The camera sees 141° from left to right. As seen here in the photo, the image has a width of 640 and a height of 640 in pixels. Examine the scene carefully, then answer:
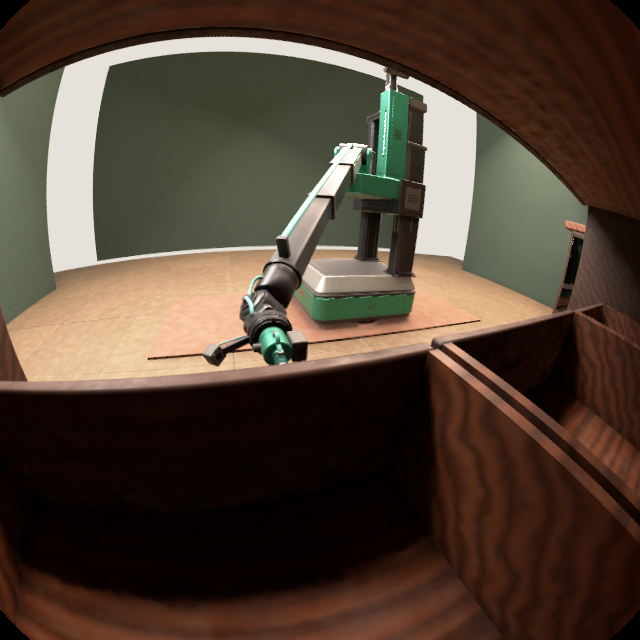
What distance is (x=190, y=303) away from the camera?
1370 millimetres

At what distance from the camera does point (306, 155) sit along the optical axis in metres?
3.14

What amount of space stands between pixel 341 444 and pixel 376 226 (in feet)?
4.62

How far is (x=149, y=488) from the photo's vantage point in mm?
217

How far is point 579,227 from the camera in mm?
1147

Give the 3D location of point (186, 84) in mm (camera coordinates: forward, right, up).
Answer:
(2116, -1778, 3137)

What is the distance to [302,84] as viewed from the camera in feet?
8.60

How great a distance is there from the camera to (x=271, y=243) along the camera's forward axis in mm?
3523

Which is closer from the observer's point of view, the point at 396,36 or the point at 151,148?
the point at 396,36

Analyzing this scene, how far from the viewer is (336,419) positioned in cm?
25.8

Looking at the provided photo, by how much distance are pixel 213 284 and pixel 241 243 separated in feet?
6.02

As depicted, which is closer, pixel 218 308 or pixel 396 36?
pixel 396 36

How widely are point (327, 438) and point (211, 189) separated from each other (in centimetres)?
354.3

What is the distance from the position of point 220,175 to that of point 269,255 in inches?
54.41

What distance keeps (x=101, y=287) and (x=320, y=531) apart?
2.34 meters

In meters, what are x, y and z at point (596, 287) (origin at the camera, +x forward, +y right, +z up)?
(0.761, 1.379, 0.162)

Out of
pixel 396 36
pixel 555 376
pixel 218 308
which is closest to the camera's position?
pixel 396 36

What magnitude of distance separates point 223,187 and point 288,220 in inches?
40.49

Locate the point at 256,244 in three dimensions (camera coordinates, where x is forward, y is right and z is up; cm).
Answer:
(345.6, -88.6, 105.3)

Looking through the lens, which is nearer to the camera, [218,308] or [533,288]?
[218,308]

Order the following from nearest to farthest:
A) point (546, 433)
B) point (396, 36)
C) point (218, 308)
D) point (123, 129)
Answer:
point (546, 433)
point (396, 36)
point (218, 308)
point (123, 129)

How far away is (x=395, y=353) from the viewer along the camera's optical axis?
0.26 metres

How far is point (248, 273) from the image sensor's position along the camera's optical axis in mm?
2072
